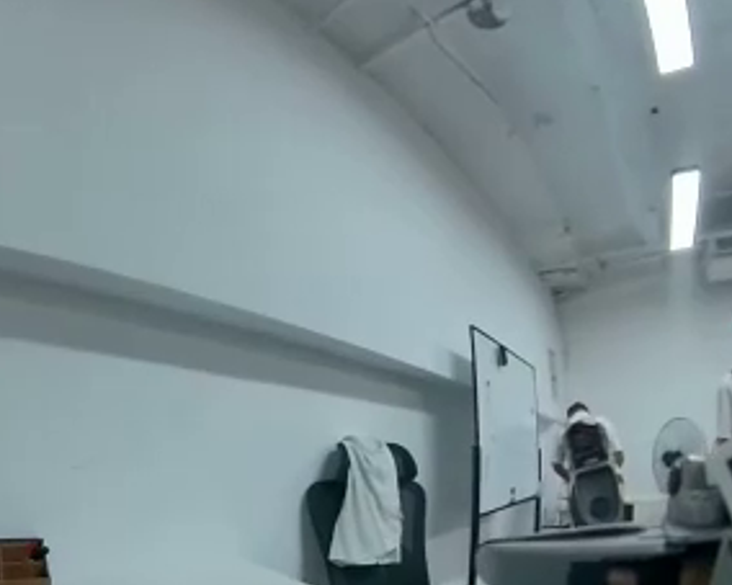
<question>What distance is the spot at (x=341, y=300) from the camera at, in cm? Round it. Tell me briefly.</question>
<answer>The camera sees the spot at (x=341, y=300) at a depth of 141 cm.</answer>
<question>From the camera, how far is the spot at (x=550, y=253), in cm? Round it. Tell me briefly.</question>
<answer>Relative to the camera, the spot at (x=550, y=253) sits at a depth of 443 cm.</answer>
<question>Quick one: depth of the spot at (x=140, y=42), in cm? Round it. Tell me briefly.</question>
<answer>The range from the camera to the spot at (x=140, y=42) is 104 cm.</answer>
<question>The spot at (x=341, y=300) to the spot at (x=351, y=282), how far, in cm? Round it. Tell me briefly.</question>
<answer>Between the spot at (x=341, y=300) and the spot at (x=351, y=282), the distance is 11 cm.</answer>
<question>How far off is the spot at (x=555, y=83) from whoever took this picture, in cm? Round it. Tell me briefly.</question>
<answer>Measured from the camera, the spot at (x=555, y=83) is 272 cm away.</answer>
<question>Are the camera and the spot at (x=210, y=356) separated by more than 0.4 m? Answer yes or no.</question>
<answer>yes</answer>
